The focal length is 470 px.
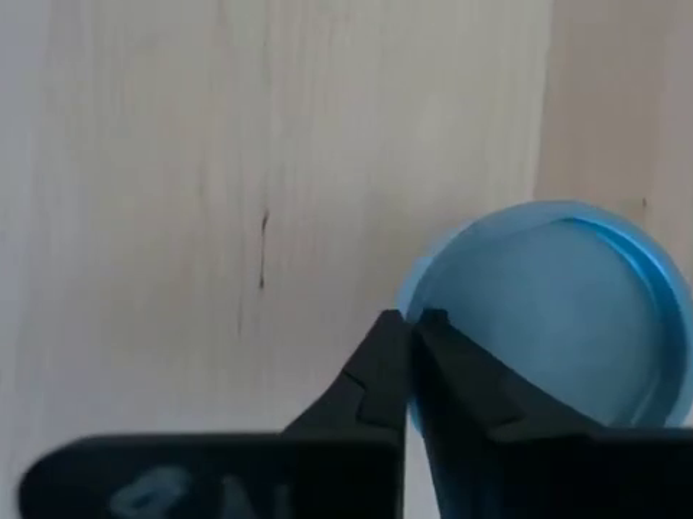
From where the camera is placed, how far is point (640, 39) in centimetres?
11.9

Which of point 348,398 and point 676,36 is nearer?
point 348,398

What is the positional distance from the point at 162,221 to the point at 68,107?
0.129 ft

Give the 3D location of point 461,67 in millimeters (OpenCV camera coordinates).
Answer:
(30, -51, 122)

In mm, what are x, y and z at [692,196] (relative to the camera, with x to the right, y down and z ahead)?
(92, -17, 121)

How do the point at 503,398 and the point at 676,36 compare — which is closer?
the point at 503,398

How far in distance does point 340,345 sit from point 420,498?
0.048 meters

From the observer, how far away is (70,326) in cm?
13.0

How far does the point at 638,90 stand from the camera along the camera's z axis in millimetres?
120

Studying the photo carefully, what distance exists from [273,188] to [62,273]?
0.062 m

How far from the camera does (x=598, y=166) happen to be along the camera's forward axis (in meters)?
0.121

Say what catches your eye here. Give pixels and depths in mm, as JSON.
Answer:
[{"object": "small pale blue can", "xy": [555, 317], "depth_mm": 112}]

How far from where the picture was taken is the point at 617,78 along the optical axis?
0.120 meters

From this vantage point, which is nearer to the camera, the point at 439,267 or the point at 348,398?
the point at 348,398

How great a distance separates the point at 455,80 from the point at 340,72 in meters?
0.031

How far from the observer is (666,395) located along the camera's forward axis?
0.112 m

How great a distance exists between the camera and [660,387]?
11.3 centimetres

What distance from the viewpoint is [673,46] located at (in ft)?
0.390
